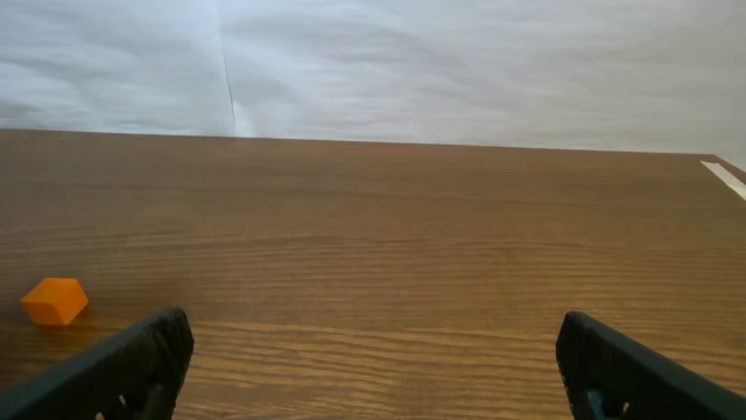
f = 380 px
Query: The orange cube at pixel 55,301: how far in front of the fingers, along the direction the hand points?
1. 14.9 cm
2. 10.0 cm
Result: 1. 14.9 cm
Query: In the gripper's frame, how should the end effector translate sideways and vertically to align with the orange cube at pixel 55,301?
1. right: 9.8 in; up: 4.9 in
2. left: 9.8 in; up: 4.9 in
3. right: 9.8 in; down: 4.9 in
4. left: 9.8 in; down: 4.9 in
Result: 4. left: 9.8 in; down: 4.9 in
